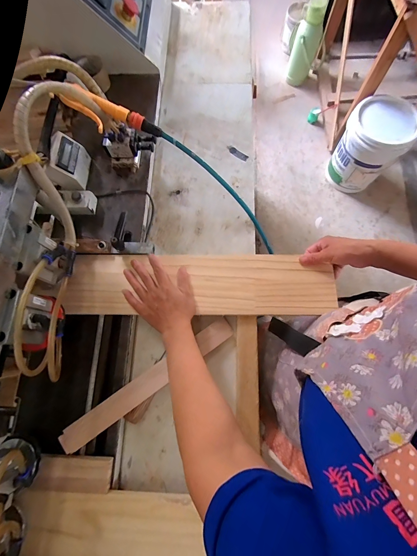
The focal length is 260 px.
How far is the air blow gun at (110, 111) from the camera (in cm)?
46.9
